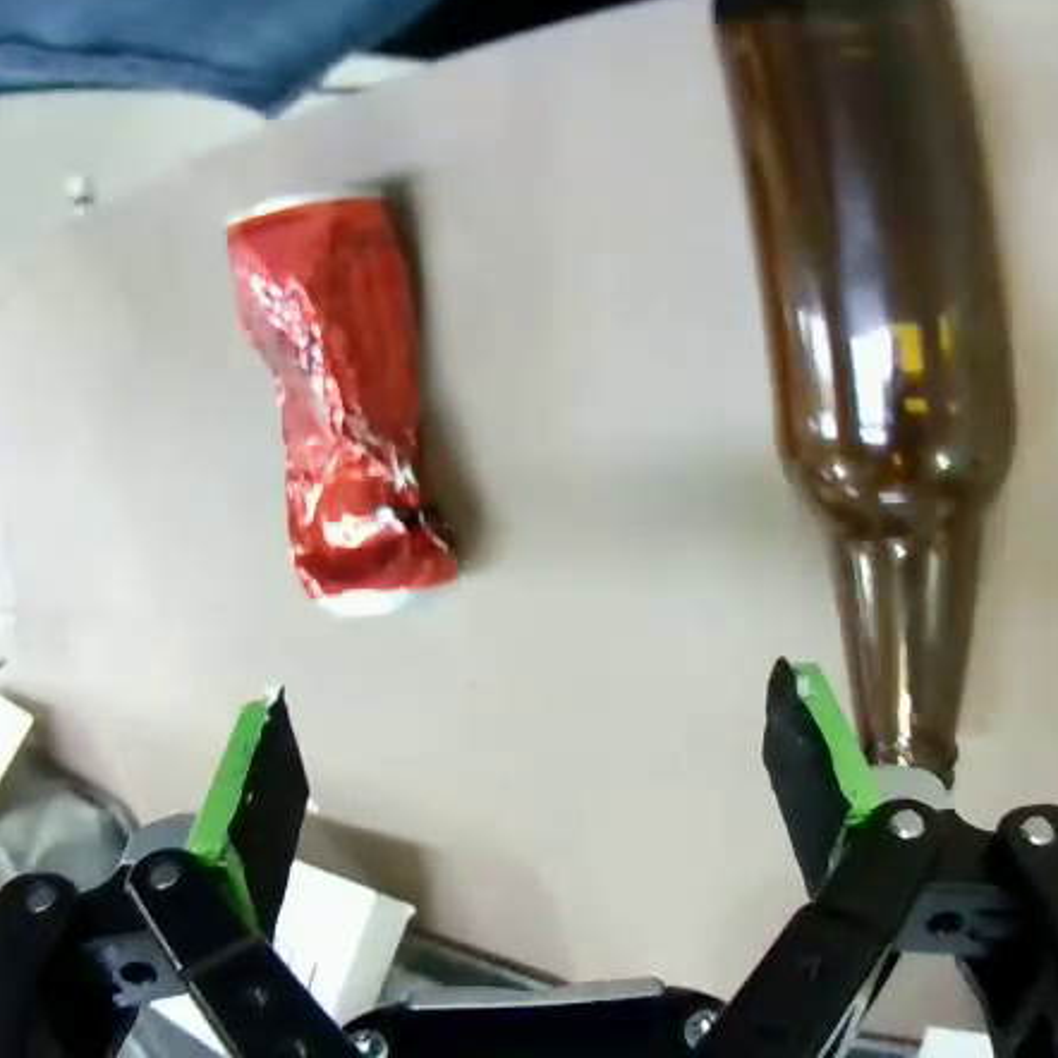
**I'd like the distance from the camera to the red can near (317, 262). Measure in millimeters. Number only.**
236

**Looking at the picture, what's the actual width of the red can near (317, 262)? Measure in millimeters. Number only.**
43

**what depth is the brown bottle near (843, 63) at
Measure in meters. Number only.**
0.143

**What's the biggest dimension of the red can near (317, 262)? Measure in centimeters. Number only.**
12.5

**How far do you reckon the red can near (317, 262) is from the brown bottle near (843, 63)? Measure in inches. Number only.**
5.9

